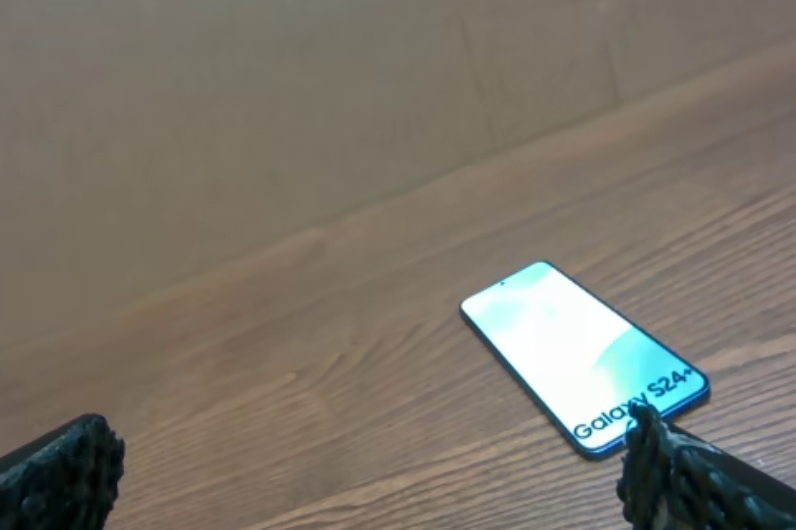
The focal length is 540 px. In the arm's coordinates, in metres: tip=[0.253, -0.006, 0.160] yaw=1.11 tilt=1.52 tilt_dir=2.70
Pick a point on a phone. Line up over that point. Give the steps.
Phone: at (590, 364)
Going straight down, the gripper lands: below the image
Gap right in the image: about 0.072 m
Gap up in the image: about 0.168 m
Image right, in the arm's axes = (cos(yaw), sin(yaw)) = (cos(1.11), sin(1.11)) = (0.445, 0.896)
Image up, in the arm's axes = (-sin(yaw), cos(yaw)) = (-0.896, 0.445)
Move = gap right * image right + gap up * image up = 0.072 * (0.445, 0.896) + 0.168 * (-0.896, 0.445) = (-0.118, 0.139) m
New position = tip + move = (0.253, -0.006) + (-0.118, 0.139) = (0.135, 0.133) m
Length of the move = sqrt((-0.118)^2 + 0.139^2) = 0.182 m
Already lined up (within 0.02 m)? 0.182 >= 0.02, so no
